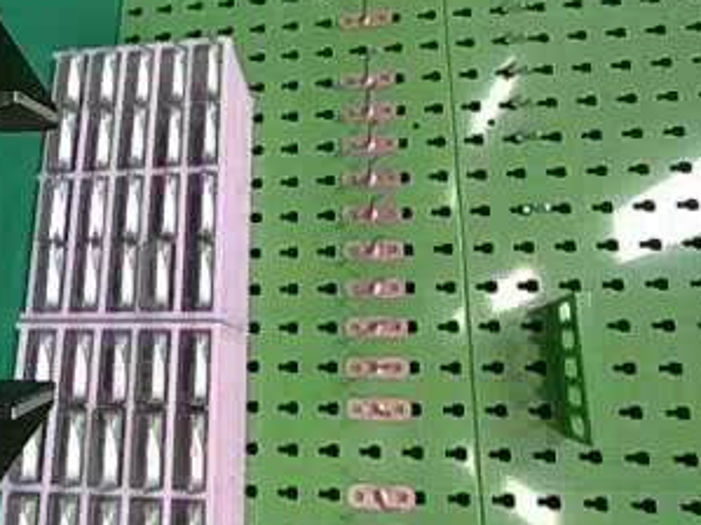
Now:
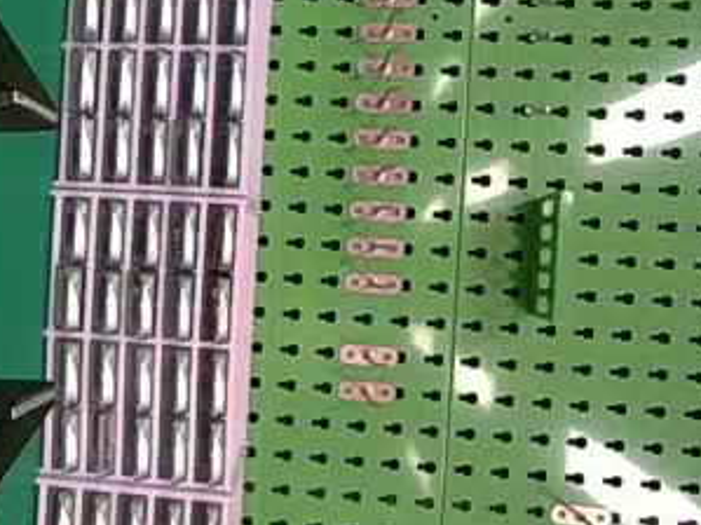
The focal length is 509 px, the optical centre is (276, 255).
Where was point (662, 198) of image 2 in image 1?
[696, 293]
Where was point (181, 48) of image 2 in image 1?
[152, 171]
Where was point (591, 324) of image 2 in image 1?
[644, 447]
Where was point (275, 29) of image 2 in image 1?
[256, 150]
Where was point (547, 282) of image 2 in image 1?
[579, 398]
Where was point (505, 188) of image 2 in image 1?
[514, 293]
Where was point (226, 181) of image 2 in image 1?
[198, 304]
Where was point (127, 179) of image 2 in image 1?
[96, 307]
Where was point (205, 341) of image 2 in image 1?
[177, 490]
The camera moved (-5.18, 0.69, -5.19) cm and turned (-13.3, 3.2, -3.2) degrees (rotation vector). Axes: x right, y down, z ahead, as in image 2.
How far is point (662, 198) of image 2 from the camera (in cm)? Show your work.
Same point in image 1: (696, 293)
Lens distortion: small
Without the rotation = (696, 293) rotated by (13.3, -3.2, 3.2) degrees = (653, 197)
Shift in x = 653 - 662 = -9 px, too small to triangulate
Depth by eye ≈ 67.1 cm
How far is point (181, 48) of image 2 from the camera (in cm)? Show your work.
Same point in image 1: (152, 171)
Lens distortion: small
Without the rotation = (152, 171) rotated by (13.3, -3.2, 3.2) degrees = (120, 31)
Shift in x = 120 - 181 = -61 px
Pixels from centre = 120 - 276 = -156 px
Depth = (focal length * move right - pixels from centre * move ahead) / shift = (509 * (-5.18) - (-156) * (-5.19)) / (-61) = (-2636.62 - 809.64) / (-61) = -3446.26 / (-61) = 56.5 cm
